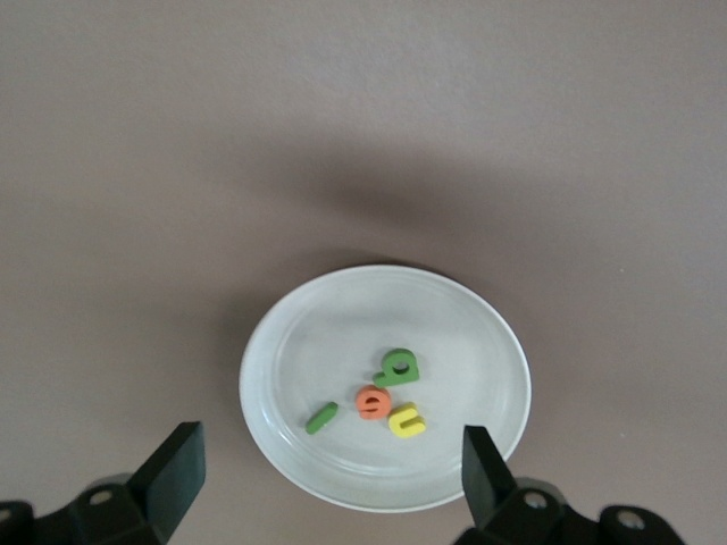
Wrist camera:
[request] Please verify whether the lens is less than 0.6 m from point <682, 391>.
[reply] yes
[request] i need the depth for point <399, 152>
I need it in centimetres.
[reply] 27.2 cm
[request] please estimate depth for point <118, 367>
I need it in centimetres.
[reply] 33.6 cm
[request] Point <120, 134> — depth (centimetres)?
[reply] 27.8 cm
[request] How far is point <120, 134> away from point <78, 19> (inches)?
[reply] 2.6 in
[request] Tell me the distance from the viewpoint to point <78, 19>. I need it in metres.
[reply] 0.258 m
